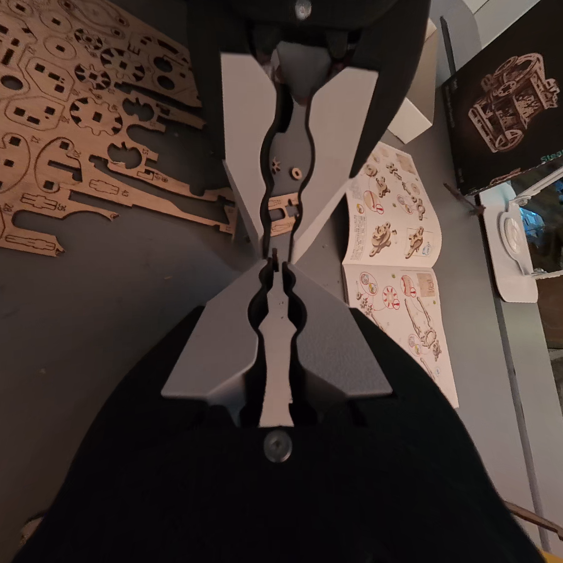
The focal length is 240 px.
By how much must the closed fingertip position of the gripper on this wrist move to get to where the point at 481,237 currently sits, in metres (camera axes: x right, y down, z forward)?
(0.308, -0.054, 0.209)

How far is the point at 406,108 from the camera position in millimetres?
257

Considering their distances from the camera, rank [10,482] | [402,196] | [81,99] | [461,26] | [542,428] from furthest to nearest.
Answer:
[461,26], [542,428], [402,196], [81,99], [10,482]

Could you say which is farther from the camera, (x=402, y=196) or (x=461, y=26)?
(x=461, y=26)

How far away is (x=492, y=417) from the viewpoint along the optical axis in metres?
0.29

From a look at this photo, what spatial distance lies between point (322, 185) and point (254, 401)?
0.442ft

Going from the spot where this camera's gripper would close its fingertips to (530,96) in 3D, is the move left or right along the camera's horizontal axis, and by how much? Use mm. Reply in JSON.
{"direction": "right", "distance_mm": 302}

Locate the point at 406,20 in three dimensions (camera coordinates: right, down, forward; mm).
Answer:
(45, -95, 86)

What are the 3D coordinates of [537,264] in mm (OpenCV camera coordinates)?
(2402, -163, 2213)

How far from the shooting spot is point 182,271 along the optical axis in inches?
5.65

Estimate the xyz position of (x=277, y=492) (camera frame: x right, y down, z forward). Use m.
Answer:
(-0.001, 0.039, 0.044)

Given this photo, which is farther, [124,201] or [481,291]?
[481,291]

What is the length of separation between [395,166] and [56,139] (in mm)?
289

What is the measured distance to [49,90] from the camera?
0.407 feet

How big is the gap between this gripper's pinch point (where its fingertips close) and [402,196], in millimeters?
180

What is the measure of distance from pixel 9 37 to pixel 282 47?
0.14 metres

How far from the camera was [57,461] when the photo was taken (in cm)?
10.4

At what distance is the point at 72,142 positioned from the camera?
0.410 ft

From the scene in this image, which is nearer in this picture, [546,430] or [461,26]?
[546,430]

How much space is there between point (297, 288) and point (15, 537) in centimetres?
15.1

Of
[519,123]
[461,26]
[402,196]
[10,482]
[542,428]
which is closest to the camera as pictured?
[10,482]

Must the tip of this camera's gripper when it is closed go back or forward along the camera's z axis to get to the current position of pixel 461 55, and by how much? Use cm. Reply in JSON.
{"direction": "forward", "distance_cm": 30.3}

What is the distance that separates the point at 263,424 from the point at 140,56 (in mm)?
248

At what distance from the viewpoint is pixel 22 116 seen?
0.382ft

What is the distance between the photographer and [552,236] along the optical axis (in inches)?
97.11

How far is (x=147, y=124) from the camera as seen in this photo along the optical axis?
0.475 ft

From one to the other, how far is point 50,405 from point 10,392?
15mm
